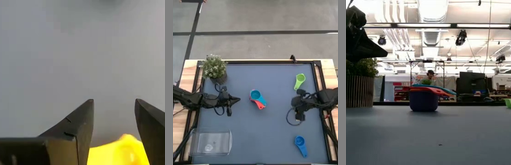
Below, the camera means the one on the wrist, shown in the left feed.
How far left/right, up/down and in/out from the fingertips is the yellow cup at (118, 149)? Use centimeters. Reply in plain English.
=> Approximately 0.5 centimeters to the right, 6.8 centimeters down and 3.1 centimeters forward.
